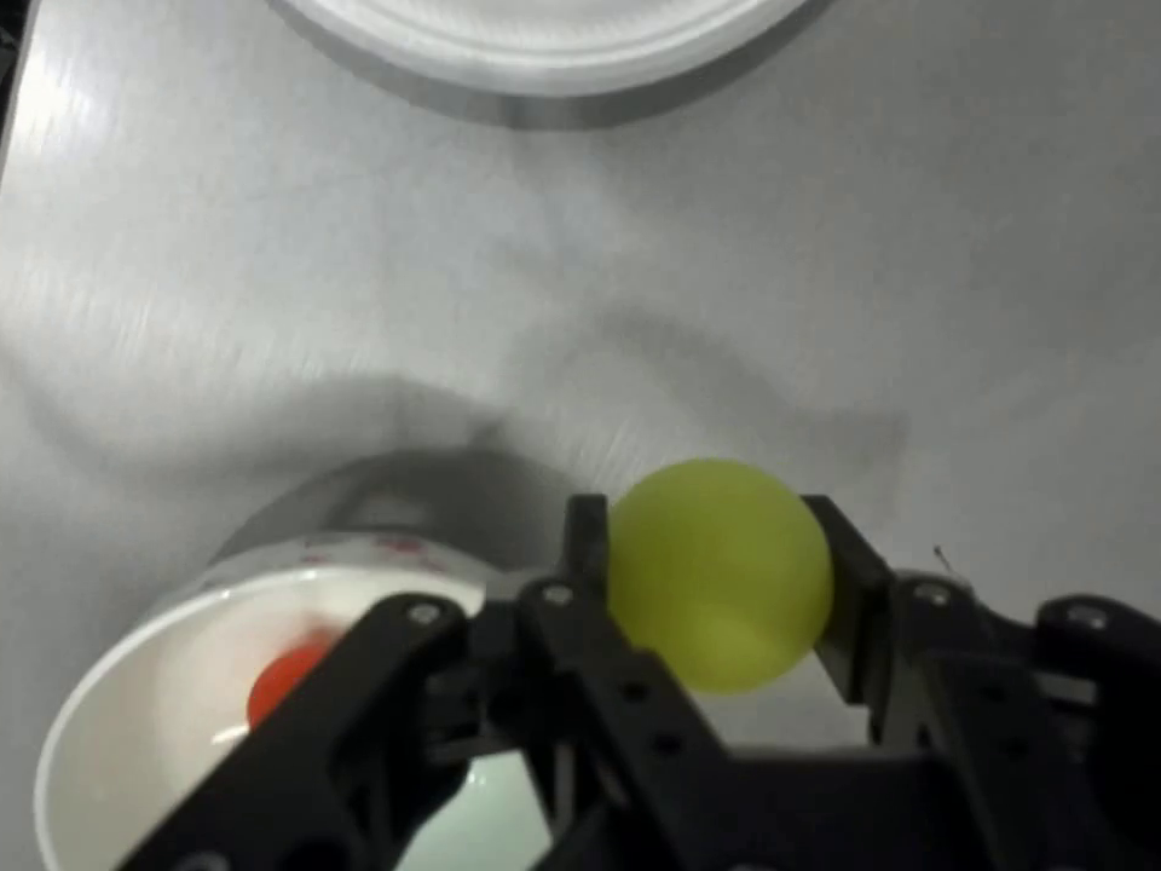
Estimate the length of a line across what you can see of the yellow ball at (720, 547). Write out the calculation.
True size: about 4.1 cm
Endpoints: (720, 460), (720, 694)
Size in the image = 694 - 460 = 234 px
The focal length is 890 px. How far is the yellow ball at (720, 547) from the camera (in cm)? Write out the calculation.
Distance from the camera = focal length * true size / size in the image = 890 * 4.1 / 234 = 15.6 cm
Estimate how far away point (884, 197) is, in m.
0.29
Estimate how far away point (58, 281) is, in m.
0.26
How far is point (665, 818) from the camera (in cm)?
7.6
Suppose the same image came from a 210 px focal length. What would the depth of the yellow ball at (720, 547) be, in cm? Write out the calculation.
Distance from the camera = focal length * true size / size in the image = 210 * 4.1 / 234 = 3.7 cm
